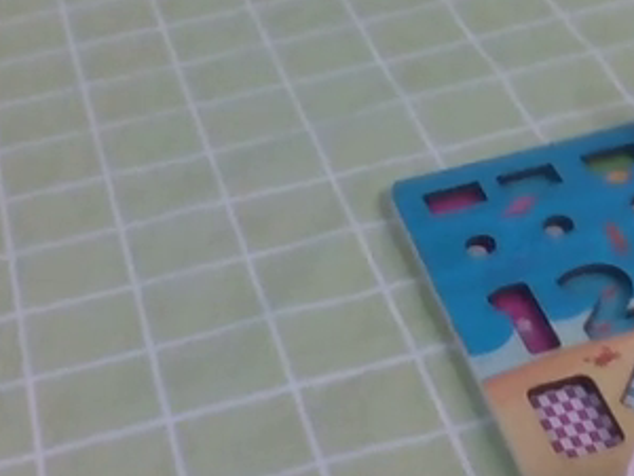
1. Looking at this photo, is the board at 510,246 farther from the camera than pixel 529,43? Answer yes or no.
no
